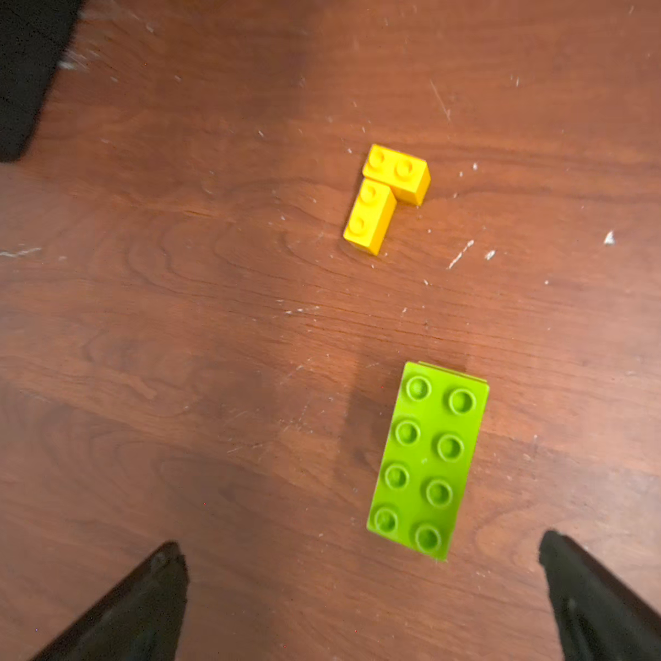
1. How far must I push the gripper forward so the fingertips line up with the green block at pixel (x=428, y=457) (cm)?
4.1 centimeters
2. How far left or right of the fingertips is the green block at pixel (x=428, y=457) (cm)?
2.2 centimeters right
